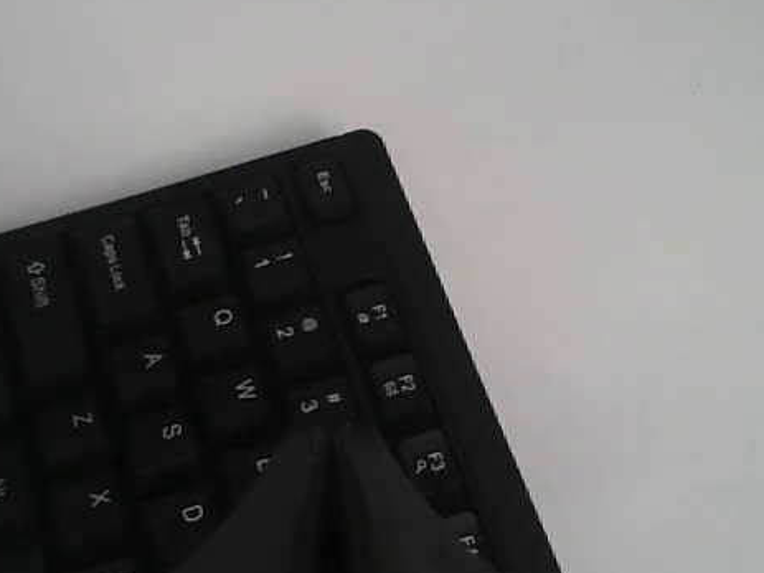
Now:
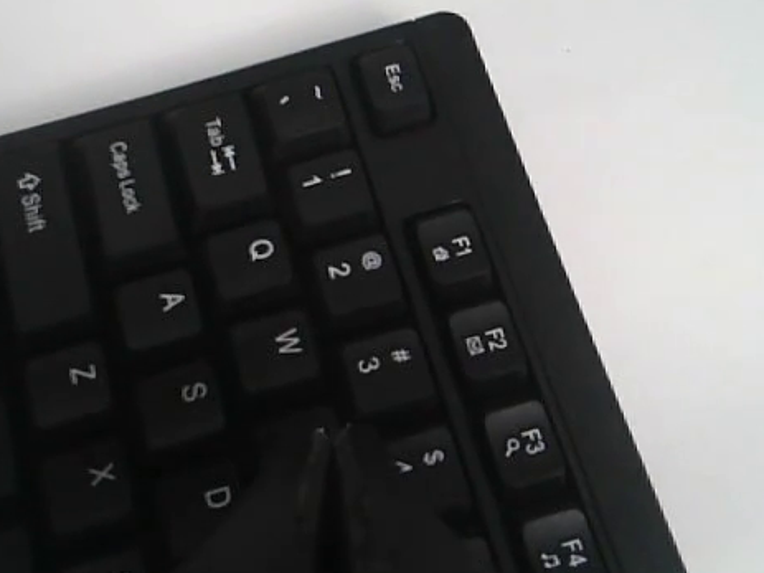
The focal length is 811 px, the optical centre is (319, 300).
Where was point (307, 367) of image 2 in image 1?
[260, 409]
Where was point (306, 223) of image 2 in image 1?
[258, 296]
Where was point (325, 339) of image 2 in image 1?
[273, 387]
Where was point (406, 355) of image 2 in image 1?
[338, 398]
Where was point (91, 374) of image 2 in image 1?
[89, 419]
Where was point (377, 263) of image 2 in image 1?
[313, 326]
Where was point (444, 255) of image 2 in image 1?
[366, 318]
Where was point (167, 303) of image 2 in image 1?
[149, 361]
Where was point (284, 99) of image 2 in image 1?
[239, 199]
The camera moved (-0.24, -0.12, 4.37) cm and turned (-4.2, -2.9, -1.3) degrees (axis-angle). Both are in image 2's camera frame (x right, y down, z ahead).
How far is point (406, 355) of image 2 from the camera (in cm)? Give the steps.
Match in image 1: (338, 398)
Lens distortion: small
With the camera's turn undone = (338, 398) rotated by (4.2, 2.9, 1.3) degrees = (377, 339)
Parallax in x = 377 − 406 = -29 px
Pixels from centre = 377 − 319 = 58 px
Depth = (focal length × move right − pixels from centre × move ahead) ÷ parallax = (811 × (-0.24) − 58 × 4.37) ÷ (-29) = (-194.64 − 253.46) ÷ (-29) = -448.1 ÷ (-29) = 15.5 cm
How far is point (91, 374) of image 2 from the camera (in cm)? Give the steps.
Match in image 1: (89, 419)
Lens distortion: small
With the camera's turn undone = (89, 419) rotated by (4.2, 2.9, 1.3) degrees = (132, 353)
Parallax in x = 132 − 91 = 41 px
Pixels from centre = 132 − 319 = -187 px
Depth = (focal length × move right − pixels from centre × move ahead) ÷ parallax = (811 × (-0.24) − (-187) × 4.37) ÷ 41 = (-194.64 − (-817.19)) ÷ 41 = 622.55 ÷ 41 = 15.2 cm
